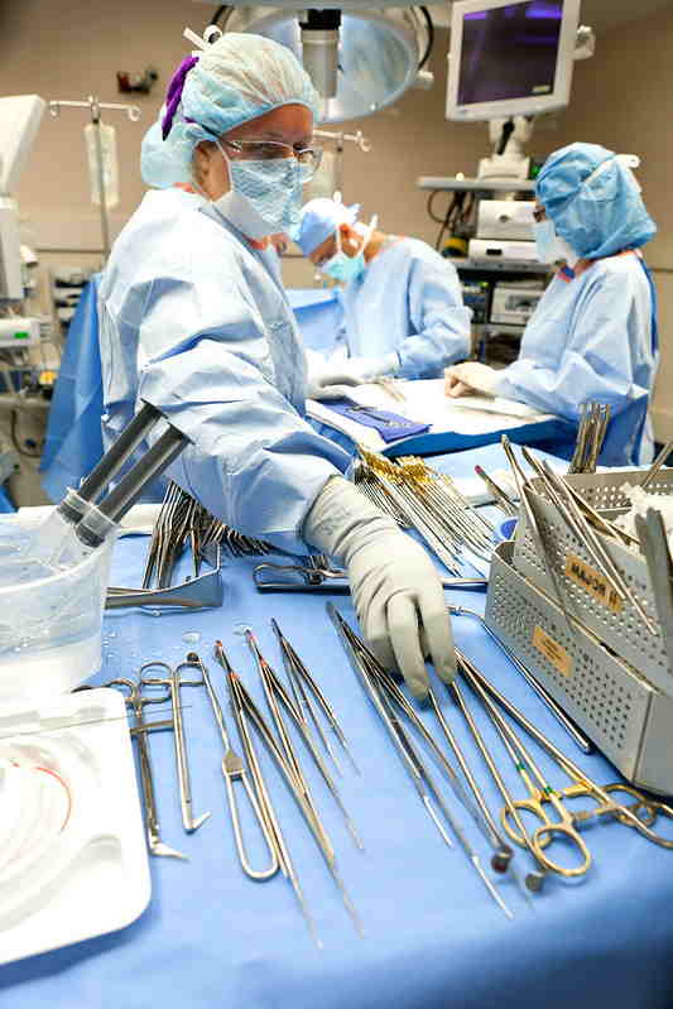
1. Which one's nearer, the ring-handled scissors near column 536, row 794 or the purple hair tie?
The ring-handled scissors is closer.
2. What would a ruler say the purple hair tie is, lengthwise in cm?
It's about 10.1 cm long.
3. Depth-wise, which is further back, the surgical mask near column 263, row 195 or the white latex glove near column 387, row 585?
the surgical mask
